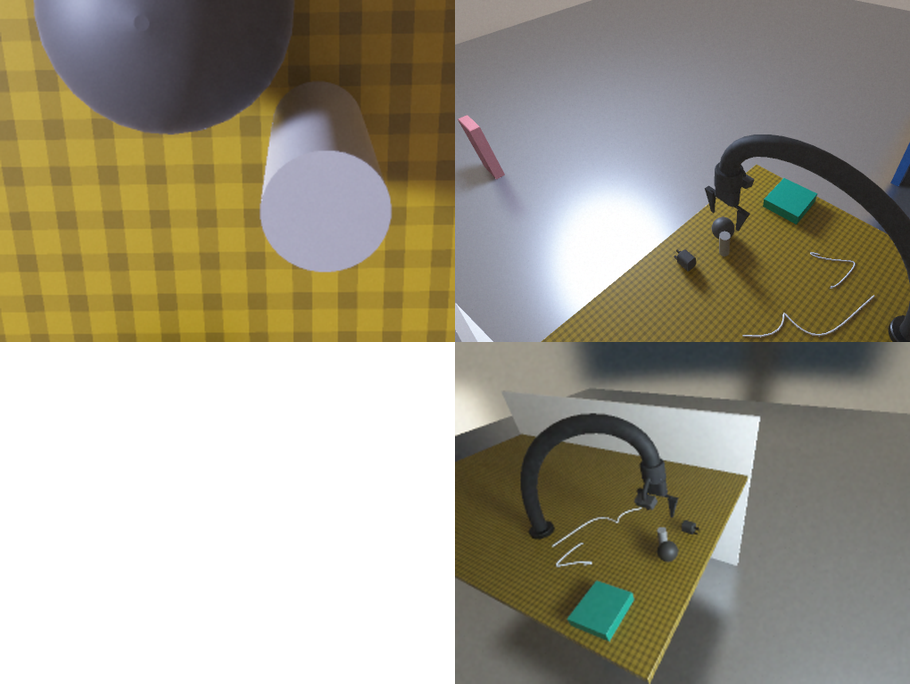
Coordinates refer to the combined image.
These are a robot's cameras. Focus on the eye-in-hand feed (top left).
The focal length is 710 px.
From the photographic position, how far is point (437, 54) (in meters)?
0.234

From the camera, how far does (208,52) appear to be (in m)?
0.174

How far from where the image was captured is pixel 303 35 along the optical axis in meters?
0.237

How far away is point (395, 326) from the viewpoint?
268 millimetres

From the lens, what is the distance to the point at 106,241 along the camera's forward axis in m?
0.268

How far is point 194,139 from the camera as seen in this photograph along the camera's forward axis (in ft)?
0.826

